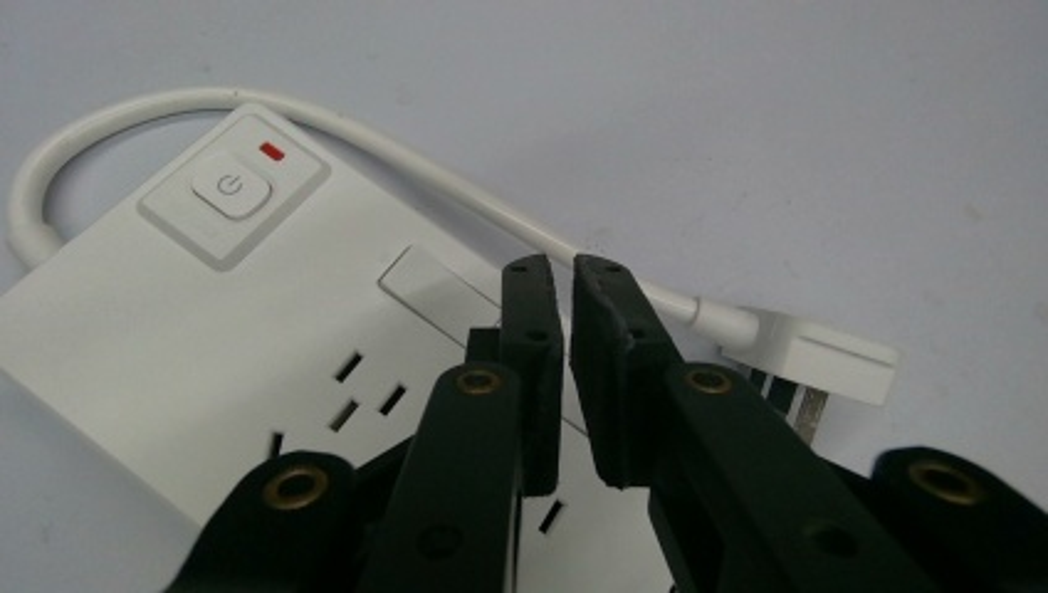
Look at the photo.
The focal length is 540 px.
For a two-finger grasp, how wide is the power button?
It's about 12 millimeters across.
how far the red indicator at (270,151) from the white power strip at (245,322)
Best guess: 45 millimeters.
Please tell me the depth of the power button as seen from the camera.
131 millimeters from the camera.
